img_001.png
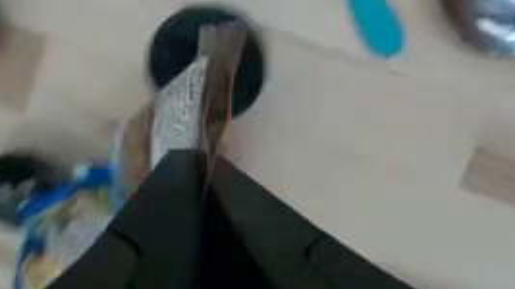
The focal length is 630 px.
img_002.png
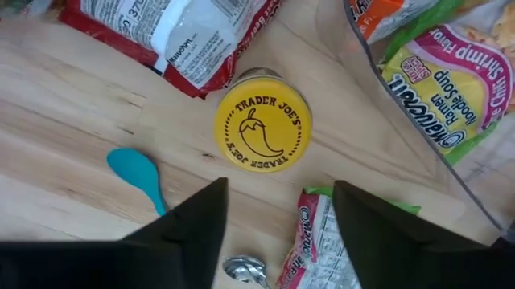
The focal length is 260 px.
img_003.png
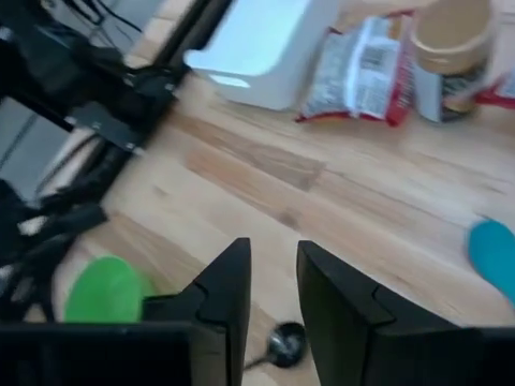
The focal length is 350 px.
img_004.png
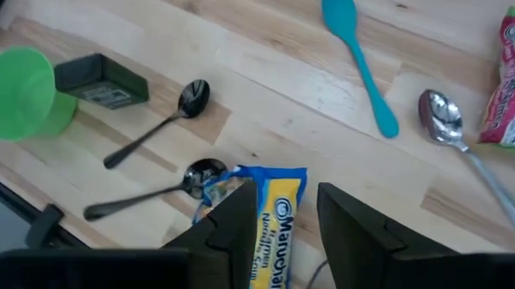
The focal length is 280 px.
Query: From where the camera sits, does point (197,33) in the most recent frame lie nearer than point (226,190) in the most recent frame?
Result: no
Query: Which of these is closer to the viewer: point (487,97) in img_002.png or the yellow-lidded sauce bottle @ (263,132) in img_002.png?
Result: the yellow-lidded sauce bottle @ (263,132) in img_002.png
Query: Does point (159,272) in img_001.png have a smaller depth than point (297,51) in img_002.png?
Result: yes
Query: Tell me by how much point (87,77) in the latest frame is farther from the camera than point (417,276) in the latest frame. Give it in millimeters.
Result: 238 millimeters
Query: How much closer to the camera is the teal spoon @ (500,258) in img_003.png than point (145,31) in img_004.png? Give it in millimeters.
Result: 89 millimeters
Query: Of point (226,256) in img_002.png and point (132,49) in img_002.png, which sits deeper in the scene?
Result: point (226,256) in img_002.png
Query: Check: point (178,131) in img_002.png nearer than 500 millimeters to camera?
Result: yes
